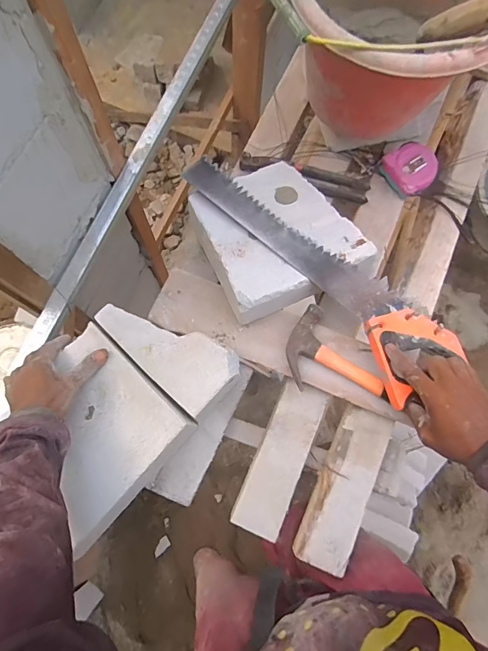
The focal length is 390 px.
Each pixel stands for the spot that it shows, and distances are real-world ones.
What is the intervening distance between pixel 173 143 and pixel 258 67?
90.1 centimetres

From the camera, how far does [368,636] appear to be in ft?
0.959

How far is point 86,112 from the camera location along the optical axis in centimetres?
63.2

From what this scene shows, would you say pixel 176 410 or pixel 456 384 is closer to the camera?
pixel 456 384

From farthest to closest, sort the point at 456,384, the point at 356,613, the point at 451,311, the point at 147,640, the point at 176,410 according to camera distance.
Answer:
the point at 451,311
the point at 147,640
the point at 176,410
the point at 456,384
the point at 356,613

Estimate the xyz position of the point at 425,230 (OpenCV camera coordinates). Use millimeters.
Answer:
(306, -161, 665)

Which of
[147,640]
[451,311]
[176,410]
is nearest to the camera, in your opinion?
[176,410]

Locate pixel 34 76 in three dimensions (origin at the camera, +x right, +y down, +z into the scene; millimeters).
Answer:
(-279, -332, 525)

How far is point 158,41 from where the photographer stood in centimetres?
209.4

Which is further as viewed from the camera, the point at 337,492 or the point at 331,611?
the point at 337,492

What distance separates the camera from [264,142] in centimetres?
70.8

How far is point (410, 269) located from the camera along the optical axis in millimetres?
641

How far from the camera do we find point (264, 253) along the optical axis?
21.64 inches

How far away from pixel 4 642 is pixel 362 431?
1.494 feet

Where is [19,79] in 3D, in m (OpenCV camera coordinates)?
(-0.289, -0.316, 0.506)

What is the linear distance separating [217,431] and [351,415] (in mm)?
199

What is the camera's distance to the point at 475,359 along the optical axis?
219.1cm

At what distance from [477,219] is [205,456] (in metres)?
1.891

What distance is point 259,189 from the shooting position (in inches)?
23.11

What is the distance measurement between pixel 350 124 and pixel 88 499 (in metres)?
0.626

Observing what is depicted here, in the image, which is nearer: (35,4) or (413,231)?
(35,4)

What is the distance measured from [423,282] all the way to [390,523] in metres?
0.881

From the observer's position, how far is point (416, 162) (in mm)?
650
